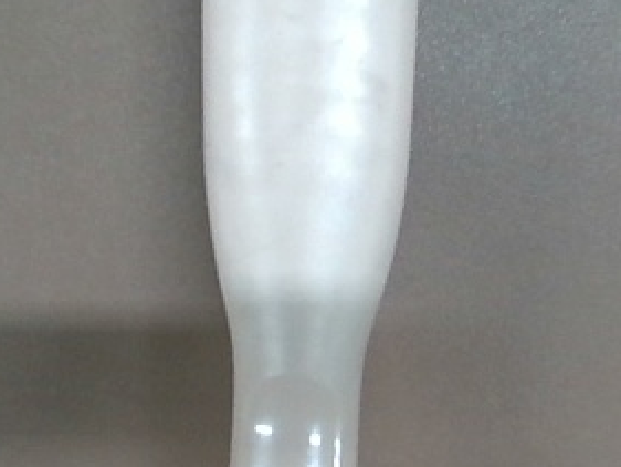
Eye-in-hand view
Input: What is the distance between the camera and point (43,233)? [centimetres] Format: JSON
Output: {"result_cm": 20.3}
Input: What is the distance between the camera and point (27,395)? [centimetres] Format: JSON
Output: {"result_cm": 20.5}
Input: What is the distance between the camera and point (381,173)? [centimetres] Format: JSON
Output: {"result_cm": 16.5}
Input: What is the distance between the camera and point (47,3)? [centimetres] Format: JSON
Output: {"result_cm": 20.1}
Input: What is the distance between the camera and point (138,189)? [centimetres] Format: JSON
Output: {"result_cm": 20.2}
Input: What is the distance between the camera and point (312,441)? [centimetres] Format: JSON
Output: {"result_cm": 15.8}
